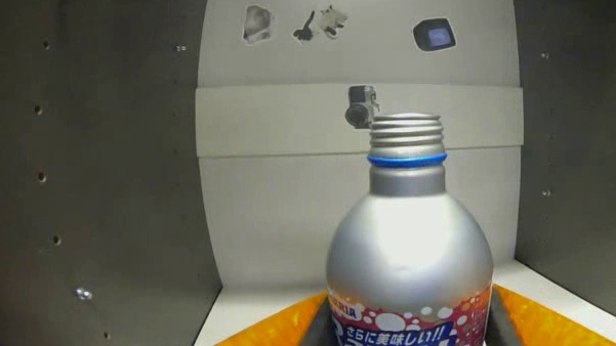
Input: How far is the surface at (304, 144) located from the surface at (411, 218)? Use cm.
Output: 23.0
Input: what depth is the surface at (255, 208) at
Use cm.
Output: 33.7
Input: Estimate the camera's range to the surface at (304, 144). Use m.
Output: 0.324
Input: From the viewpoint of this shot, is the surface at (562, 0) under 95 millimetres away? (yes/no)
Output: No.
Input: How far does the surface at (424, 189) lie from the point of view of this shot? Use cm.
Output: 10.4
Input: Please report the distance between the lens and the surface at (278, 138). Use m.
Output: 0.324
